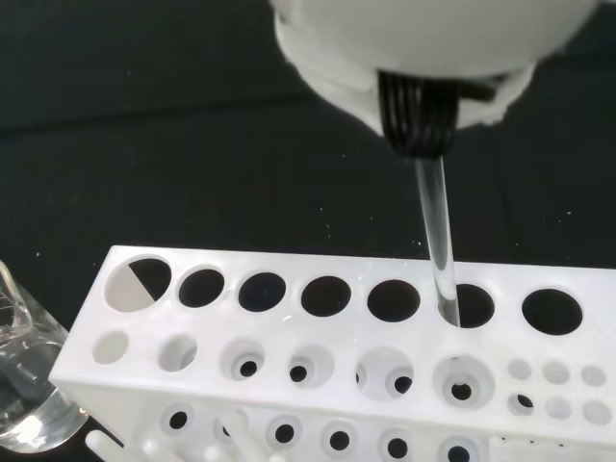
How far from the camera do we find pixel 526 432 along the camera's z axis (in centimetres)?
20.3

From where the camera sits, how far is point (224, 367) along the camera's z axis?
0.241m

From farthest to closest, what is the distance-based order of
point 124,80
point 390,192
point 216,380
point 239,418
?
point 124,80 > point 390,192 > point 239,418 > point 216,380

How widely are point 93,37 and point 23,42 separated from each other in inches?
3.17

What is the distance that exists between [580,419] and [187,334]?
15.3cm

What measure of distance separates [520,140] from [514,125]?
0.049 feet

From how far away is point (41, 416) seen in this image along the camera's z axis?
305 mm

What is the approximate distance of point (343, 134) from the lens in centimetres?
44.5

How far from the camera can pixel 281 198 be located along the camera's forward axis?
16.32 inches

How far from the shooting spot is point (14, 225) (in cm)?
44.3

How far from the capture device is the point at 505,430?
20.5cm

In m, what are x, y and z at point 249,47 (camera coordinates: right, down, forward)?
(-0.055, -0.168, 0.537)

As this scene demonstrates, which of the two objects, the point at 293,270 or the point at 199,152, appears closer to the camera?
the point at 293,270

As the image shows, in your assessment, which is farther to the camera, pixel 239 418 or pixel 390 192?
pixel 390 192

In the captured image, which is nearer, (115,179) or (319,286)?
(319,286)

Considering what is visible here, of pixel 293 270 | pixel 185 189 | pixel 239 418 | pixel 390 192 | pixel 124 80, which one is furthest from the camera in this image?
pixel 124 80

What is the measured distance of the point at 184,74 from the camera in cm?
52.9

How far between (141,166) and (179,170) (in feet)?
0.110

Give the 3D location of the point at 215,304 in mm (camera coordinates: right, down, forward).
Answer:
(-41, 32, 255)

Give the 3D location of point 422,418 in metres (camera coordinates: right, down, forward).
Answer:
(0.040, 0.067, 0.212)

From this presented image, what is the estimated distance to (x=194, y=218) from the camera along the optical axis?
0.417 meters

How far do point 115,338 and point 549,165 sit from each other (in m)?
0.292

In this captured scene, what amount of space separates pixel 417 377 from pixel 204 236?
0.727 feet
